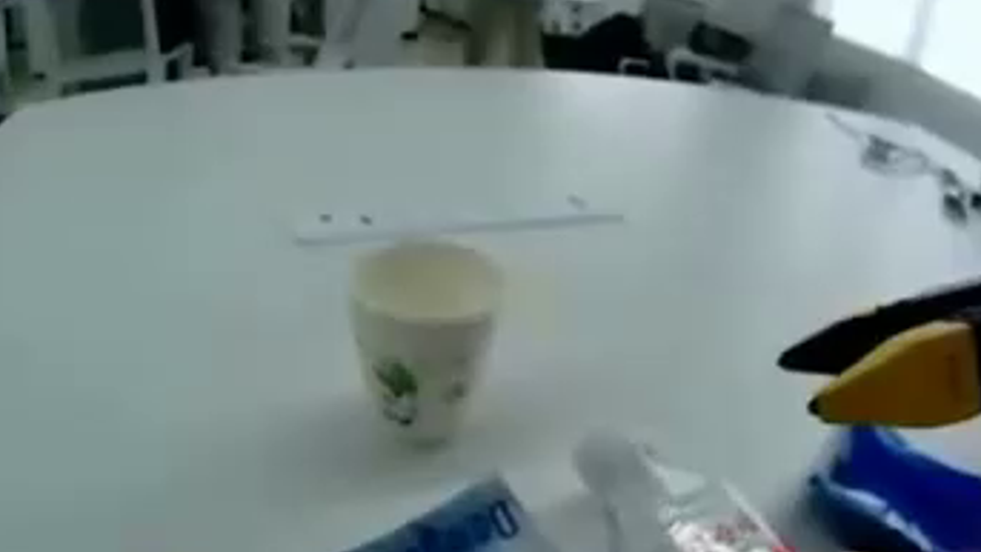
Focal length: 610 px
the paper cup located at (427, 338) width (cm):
5.7
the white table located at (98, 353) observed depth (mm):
309
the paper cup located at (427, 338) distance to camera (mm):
246
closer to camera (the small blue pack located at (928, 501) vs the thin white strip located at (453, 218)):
small blue pack
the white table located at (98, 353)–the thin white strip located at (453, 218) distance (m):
0.298
